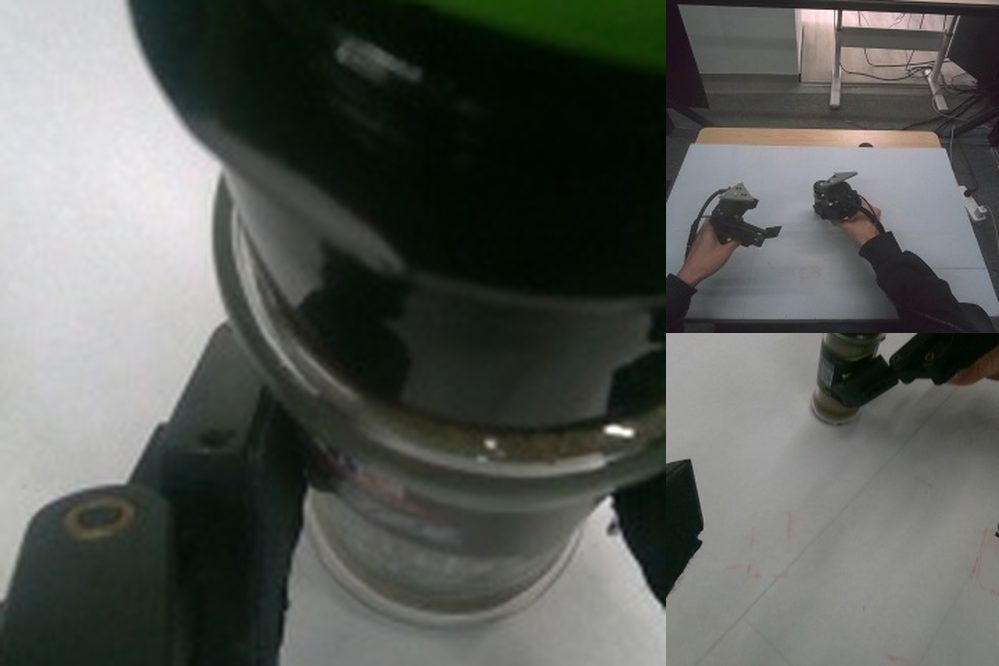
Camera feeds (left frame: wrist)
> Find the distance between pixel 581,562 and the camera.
125 mm
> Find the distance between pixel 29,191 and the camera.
161 mm
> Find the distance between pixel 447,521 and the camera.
71 mm
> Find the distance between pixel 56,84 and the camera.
172 mm
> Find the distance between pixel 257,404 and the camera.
78 mm
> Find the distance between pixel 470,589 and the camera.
101 mm
